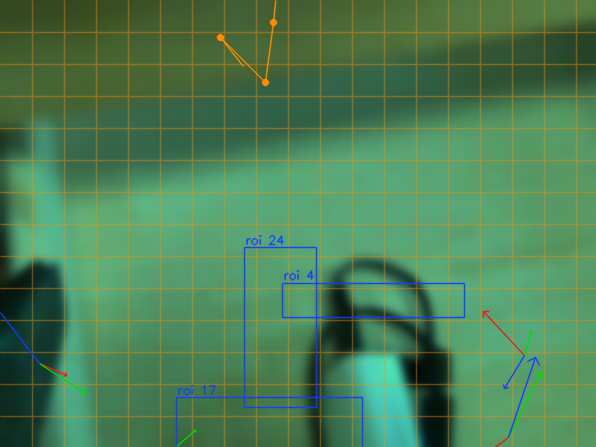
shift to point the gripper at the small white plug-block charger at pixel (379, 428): Right by 2.9 centimetres and down by 13.5 centimetres
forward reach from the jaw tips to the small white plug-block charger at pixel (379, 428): 8.0 centimetres
